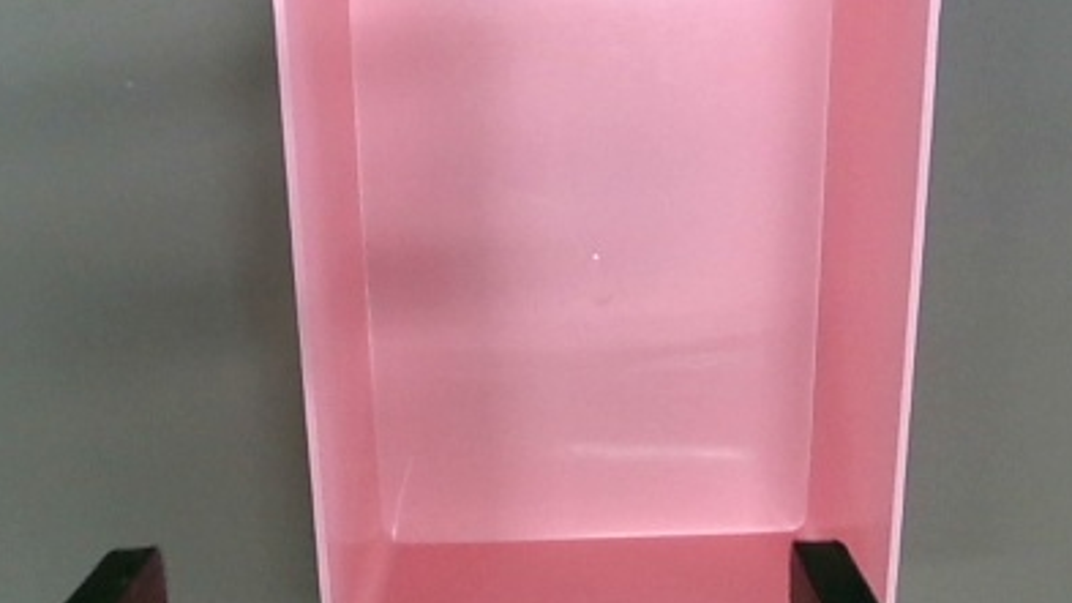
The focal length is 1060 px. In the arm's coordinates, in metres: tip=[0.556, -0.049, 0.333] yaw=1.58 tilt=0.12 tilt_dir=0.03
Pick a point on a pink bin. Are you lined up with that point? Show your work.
Pink bin: pixel (606, 159)
Spot straight below the gripper: (516, 140)
Gap right in the picture ≈ 0.042 m
Gap up in the picture ≈ -0.010 m
Picture right, in the arm's axes = (cos(yaw), sin(yaw)) = (cos(1.58), sin(1.58)) = (-0.009, 1.000)
Picture up, in the arm's axes = (-sin(yaw), cos(yaw)) = (-1.000, -0.009)
Move = gap right · picture right + gap up · picture up = 0.042 · (-0.009, 1.000) + (-0.010) · (-1.000, -0.009) = (0.010, 0.042) m
Goal = tip + move = (0.556, -0.049) + (0.010, 0.042) = (0.566, -0.007) m
Length of the move = √(0.010² + 0.042²) = 0.043 m
Lined up (within 0.02 m)? 0.043 ≥ 0.02, so no
